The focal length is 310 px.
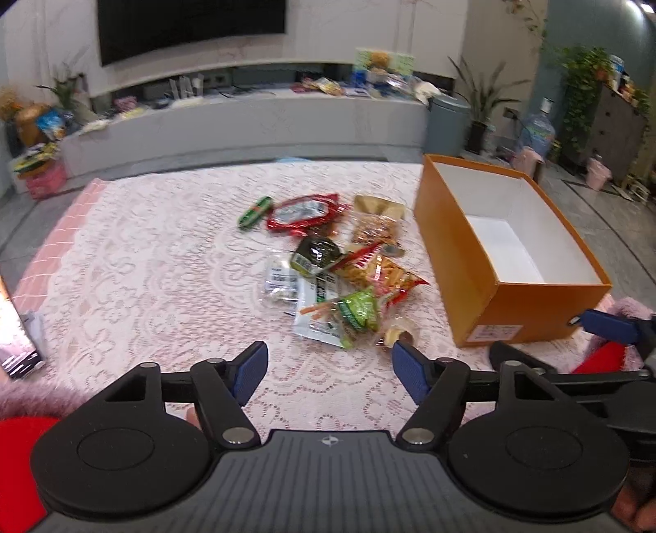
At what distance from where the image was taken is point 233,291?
392 millimetres

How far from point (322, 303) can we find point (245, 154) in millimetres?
1557

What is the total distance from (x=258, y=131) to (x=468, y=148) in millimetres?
1419

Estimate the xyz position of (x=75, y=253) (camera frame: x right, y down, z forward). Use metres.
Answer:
(-0.477, -0.041, 0.424)

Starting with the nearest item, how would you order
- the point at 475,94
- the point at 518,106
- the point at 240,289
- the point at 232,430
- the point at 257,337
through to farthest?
1. the point at 232,430
2. the point at 257,337
3. the point at 240,289
4. the point at 475,94
5. the point at 518,106

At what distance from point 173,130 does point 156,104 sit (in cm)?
27.5

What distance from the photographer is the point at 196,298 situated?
37.9 centimetres

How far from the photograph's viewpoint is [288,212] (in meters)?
0.469

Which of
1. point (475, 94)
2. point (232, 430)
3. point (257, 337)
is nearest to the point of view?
point (232, 430)

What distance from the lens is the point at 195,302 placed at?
0.374 metres

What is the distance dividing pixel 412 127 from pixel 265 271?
1.678 meters

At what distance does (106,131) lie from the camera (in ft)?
4.572

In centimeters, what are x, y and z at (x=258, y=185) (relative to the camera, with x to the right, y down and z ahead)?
(-14.4, -18.0, 58.2)

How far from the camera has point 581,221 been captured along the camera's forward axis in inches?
56.31

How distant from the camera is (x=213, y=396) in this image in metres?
0.075

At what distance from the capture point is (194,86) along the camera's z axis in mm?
1507

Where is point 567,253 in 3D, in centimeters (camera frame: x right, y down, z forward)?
(36.8, -3.4, 37.2)

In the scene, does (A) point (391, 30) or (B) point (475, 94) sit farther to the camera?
(B) point (475, 94)

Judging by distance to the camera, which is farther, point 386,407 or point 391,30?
point 391,30

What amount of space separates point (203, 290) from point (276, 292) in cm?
10.5

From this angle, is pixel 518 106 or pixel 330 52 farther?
pixel 518 106

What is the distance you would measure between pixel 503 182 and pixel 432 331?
0.336 metres

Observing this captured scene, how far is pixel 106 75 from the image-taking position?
1301mm
